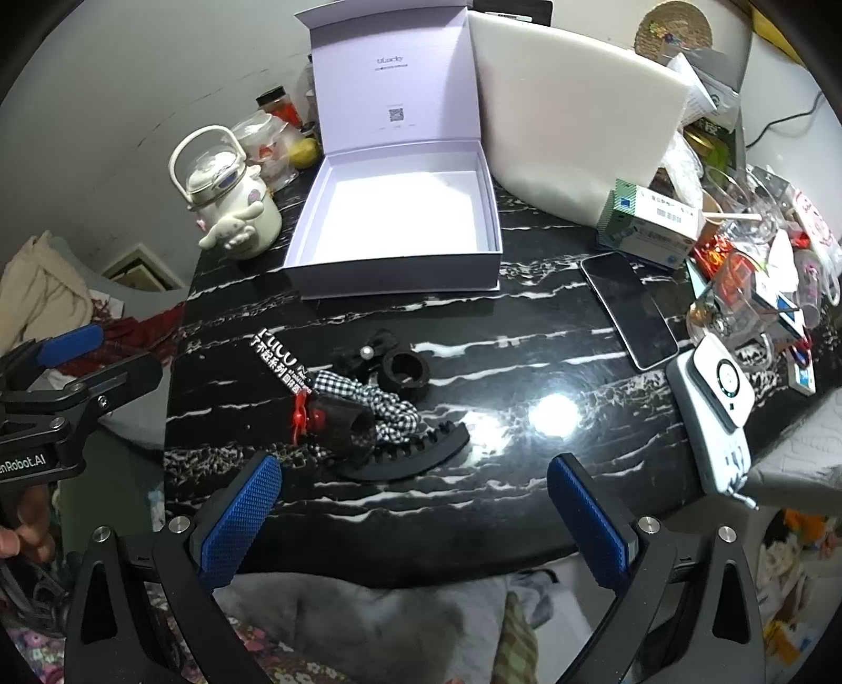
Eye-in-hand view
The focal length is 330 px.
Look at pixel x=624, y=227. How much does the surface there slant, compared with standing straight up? 0 deg
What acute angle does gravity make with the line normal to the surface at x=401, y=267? 88 deg
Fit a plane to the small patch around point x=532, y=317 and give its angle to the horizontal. 0 deg
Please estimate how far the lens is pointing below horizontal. 63 deg
